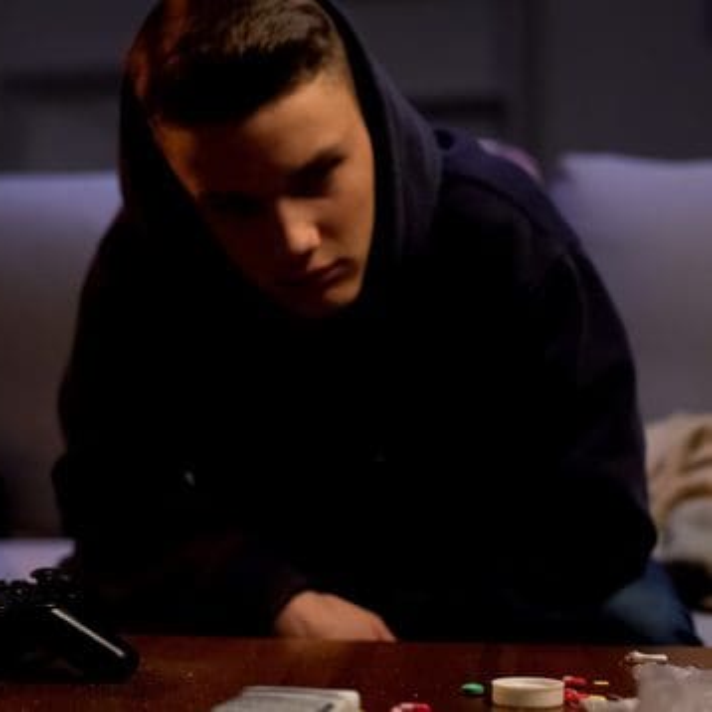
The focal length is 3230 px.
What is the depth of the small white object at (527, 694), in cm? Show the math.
Opposite edges: (490, 692), (564, 692)
Actual size ≈ 4.1 cm
Apparent size = 564 − 490 = 74 px
Depth = focal length × actual size / apparent size = 3230 × 4.1 / 74 = 179.0 cm
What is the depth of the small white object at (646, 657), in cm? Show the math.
Opposite edges: (624, 659), (666, 655)
Actual size ≈ 2.6 cm
Apparent size = √((666 − 624)² + (659 − 655)²) = 42 px
Depth = focal length × actual size / apparent size = 3230 × 2.6 / 42 = 200.0 cm
